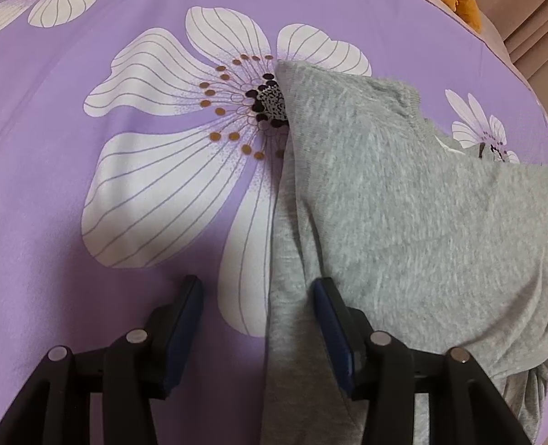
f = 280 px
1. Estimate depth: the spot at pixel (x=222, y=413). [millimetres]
91 millimetres.
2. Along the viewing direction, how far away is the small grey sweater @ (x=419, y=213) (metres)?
0.145 metres.
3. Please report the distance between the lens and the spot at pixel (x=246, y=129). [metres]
0.143 metres.
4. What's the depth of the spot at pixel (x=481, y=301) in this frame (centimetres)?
14.3 centimetres.
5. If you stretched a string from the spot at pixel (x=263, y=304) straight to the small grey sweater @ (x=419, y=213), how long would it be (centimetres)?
10.1 centimetres.
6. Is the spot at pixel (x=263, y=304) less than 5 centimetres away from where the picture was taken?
Nope.
